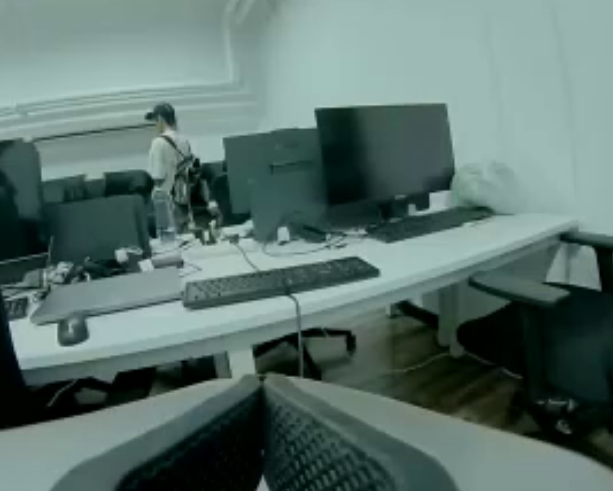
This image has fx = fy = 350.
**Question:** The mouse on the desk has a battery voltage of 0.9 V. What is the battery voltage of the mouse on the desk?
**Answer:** 0.9 V

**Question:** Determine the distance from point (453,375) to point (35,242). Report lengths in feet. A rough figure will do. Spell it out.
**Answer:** Six feet

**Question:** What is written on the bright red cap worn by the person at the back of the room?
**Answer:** The person's cap is dark, not bright red.

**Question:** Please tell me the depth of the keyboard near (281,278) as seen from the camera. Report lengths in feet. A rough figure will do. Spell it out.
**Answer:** Three feet

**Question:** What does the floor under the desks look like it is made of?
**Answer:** Wood

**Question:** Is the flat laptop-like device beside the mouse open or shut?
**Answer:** Shut

